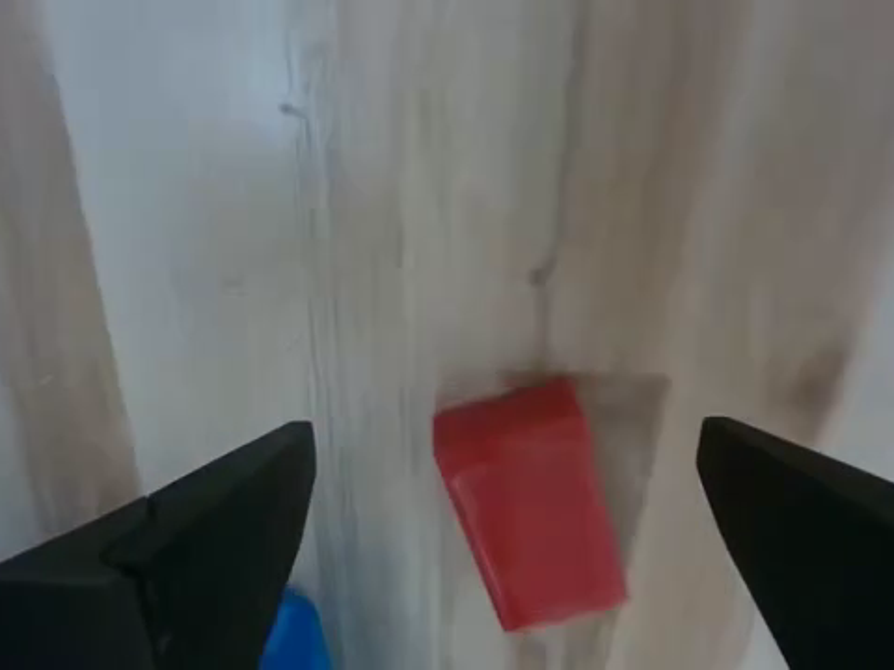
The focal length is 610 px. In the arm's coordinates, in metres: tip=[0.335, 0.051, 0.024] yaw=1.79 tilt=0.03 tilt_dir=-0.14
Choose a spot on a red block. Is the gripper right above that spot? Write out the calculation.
Red block: at (529, 501)
Going straight down, the gripper lands at: (505, 367)
Gap right in the image ≈ 0.006 m
Gap up in the image ≈ -0.026 m
Image right, in the arm's axes = (cos(yaw), sin(yaw)) = (cos(1.79), sin(1.79)) = (-0.217, 0.976)
Image up, in the arm's axes = (-sin(yaw), cos(yaw)) = (-0.976, -0.217)
Move = gap right × image right + gap up × image up = 0.006 × (-0.217, 0.976) + (-0.026) × (-0.976, -0.217) = (0.024, 0.011) m
Target = tip + move = (0.335, 0.051) + (0.024, 0.011) = (0.359, 0.062) m
Length of the move = √(0.024² + 0.011²) = 0.026 m
Lined up (within 0.02 m)? 0.026 ≥ 0.02, so no
